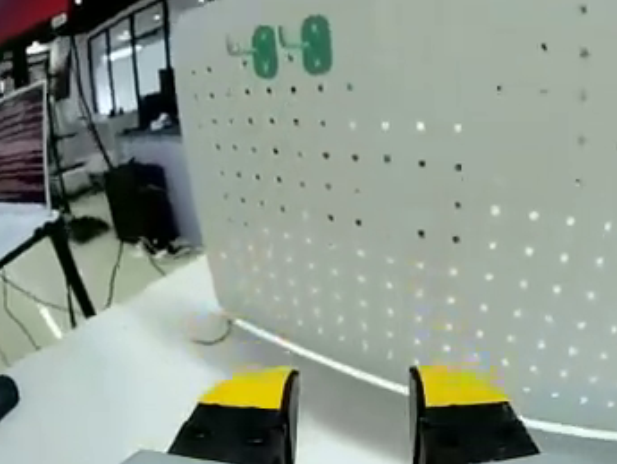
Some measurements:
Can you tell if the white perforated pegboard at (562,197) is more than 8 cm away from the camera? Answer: Yes.
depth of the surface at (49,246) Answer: About 268.5 cm.
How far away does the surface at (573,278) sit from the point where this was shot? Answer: About 20.2 cm.
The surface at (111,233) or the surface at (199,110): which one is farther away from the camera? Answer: The surface at (111,233).
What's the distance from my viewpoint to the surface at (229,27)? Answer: About 29.1 cm.
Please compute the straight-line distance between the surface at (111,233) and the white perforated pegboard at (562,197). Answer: About 317.8 cm.
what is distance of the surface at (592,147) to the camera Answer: About 16.6 cm.
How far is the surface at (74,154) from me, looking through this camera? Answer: About 402.0 cm.
